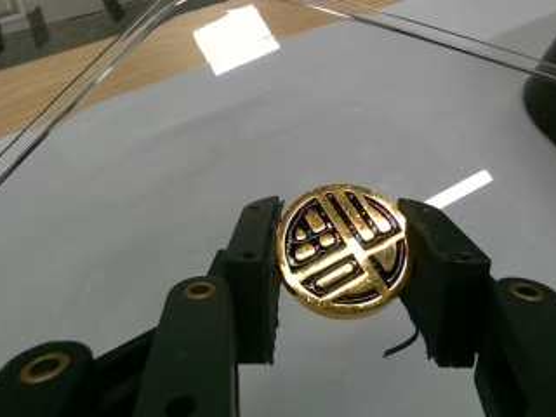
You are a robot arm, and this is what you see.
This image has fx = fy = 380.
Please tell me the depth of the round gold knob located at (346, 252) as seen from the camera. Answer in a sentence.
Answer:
In camera coordinates, the round gold knob located at (346, 252) has a depth of 89 millimeters.
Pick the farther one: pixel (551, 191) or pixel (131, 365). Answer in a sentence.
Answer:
Of the two, pixel (551, 191) and pixel (131, 365), the farther is pixel (551, 191).
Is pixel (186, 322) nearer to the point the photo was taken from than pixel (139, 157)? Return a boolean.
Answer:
True
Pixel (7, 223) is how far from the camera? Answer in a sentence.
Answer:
Looking through the camera, pixel (7, 223) is about 212 millimeters away.
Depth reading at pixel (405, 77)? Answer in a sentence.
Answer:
In camera coordinates, pixel (405, 77) has a depth of 255 millimeters.
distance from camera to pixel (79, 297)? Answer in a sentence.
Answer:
Pixel (79, 297) sits 190 millimeters from the camera.
